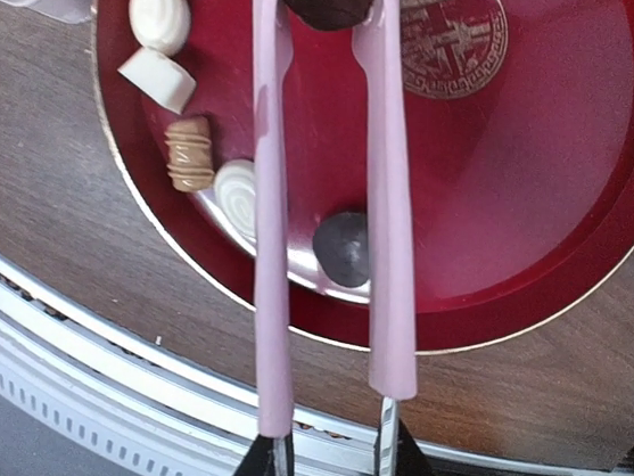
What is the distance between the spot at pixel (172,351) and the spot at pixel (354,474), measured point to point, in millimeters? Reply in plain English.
Somewhere around 149mm.

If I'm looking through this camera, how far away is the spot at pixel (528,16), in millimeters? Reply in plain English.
146mm.

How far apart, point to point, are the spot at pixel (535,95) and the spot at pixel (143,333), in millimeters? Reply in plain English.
Roughly 243mm in a straight line.

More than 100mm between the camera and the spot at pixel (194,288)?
Yes.

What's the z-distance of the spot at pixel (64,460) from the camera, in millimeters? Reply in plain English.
Roughly 238mm.

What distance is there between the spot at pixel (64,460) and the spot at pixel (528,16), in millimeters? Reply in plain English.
Looks like 438mm.

